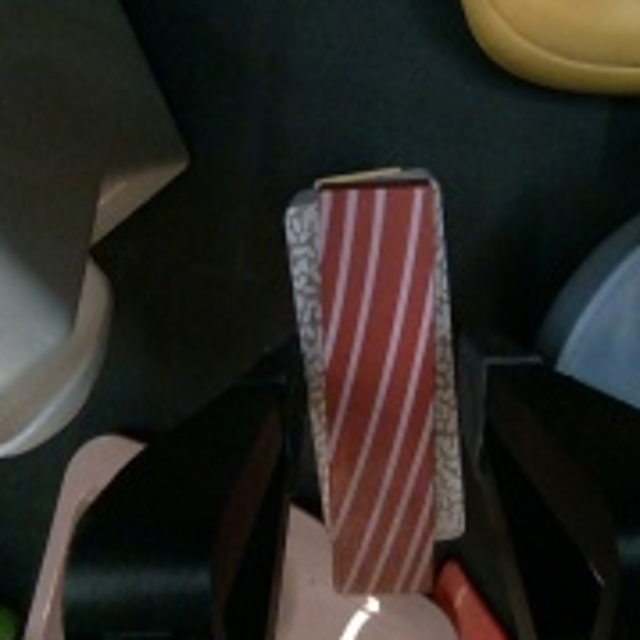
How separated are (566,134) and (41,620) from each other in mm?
224

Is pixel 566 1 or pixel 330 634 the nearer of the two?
pixel 566 1

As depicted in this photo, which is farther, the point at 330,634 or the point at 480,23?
the point at 330,634

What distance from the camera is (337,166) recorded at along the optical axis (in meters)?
0.185

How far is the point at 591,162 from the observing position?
6.81 inches

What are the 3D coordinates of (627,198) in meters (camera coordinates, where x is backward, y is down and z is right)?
(-0.173, -0.029, 0.099)

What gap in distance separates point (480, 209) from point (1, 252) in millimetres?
138

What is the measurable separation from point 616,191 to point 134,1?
165mm

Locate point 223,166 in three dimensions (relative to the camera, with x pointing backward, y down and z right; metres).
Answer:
(-0.191, -0.039, -0.032)

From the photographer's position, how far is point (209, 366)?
0.202 metres

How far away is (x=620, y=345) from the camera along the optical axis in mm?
174

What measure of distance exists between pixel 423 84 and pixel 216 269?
8.4 cm

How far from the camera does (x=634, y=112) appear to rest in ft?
0.554

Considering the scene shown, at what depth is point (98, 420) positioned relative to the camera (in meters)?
0.211

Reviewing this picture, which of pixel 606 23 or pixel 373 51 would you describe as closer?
pixel 606 23

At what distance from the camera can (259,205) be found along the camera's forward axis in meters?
0.191

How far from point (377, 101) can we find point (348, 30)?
1.9 cm

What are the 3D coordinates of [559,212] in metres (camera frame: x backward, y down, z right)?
(-0.177, -0.026, 0.078)

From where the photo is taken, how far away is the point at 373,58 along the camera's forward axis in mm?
178

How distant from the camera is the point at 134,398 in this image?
208mm
